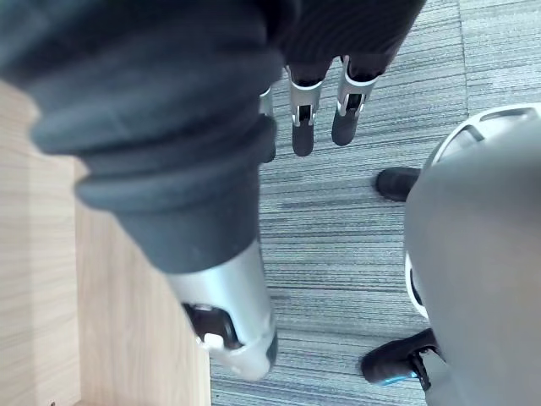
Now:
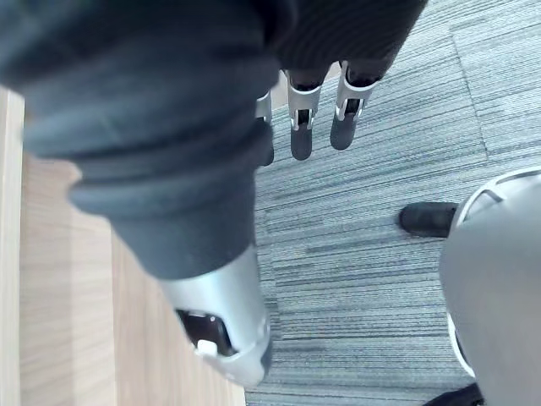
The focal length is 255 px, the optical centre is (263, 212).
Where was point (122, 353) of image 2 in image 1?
[86, 292]
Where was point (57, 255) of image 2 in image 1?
[14, 183]
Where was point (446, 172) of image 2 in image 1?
[428, 139]
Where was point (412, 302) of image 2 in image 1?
[375, 260]
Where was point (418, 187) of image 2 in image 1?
[398, 152]
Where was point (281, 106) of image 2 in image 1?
hidden
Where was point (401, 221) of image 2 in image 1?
[377, 183]
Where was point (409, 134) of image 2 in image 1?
[399, 96]
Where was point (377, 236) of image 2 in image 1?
[352, 196]
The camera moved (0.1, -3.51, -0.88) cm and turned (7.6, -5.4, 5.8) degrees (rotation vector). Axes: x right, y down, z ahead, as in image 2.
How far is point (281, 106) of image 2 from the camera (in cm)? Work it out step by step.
In image 1: hidden, so can't triangulate
Depth by eye ≈ 66.6 cm
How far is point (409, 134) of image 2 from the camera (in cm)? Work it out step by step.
In image 1: (399, 96)
Lens distortion: small
With the camera's turn undone = (399, 96) rotated by (-7.6, 5.4, -5.8) degrees = (412, 116)
Parallax in y = 116 − 134 = -18 px
Pixels from centre = 116 − 212 = -96 px
Depth = (focal length × move down − pixels from centre × move ahead) / parallax = (255 × (-3.51) − (-96) × (-0.88)) / (-18) = (-895.05 − 84.48) / (-18) = -979.53 / (-18) = 54.4 cm
